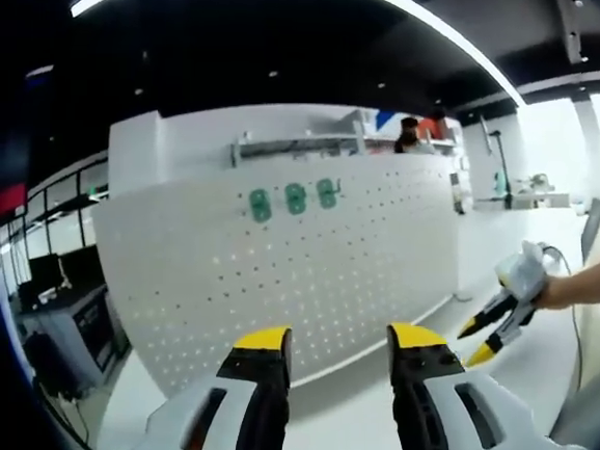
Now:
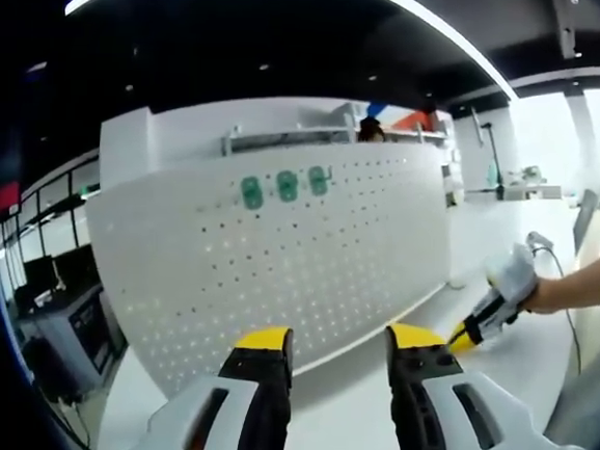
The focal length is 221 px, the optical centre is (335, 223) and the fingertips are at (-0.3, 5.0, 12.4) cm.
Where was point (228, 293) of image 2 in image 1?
[235, 304]
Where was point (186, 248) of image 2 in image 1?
[193, 259]
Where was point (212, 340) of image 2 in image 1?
[217, 349]
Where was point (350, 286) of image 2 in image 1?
[357, 299]
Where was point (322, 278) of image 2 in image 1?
[329, 290]
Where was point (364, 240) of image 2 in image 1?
[372, 253]
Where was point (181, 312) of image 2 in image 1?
[187, 320]
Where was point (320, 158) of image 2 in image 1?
[329, 170]
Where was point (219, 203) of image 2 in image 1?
[227, 214]
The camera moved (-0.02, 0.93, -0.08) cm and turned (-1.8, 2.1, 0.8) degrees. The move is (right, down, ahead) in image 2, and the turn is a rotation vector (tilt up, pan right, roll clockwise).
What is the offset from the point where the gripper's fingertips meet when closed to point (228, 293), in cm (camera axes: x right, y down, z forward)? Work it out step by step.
In image 1: (235, 304)
Lens distortion: too large to triangulate
Depth by eye ≈ 27.3 cm
Right of the camera ≈ -14.9 cm
Down from the camera ≈ 9.8 cm
From the fingertips = (right, down, depth) − fingertips = (-14.9, 9.8, 27.3) − (-0.3, 5.0, 12.4) = (-14.6, 4.8, 14.9) cm
Is that point where the fingertips would close? no
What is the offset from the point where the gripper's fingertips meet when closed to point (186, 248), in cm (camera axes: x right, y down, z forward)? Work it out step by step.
In image 1: (193, 259)
Lens distortion: too large to triangulate
Depth by eye ≈ 24.2 cm
Right of the camera ≈ -19.7 cm
Down from the camera ≈ 3.3 cm
From the fingertips = (right, down, depth) − fingertips = (-19.7, 3.3, 24.2) − (-0.3, 5.0, 12.4) = (-19.4, -1.7, 11.8) cm
Is that point where the fingertips would close? no
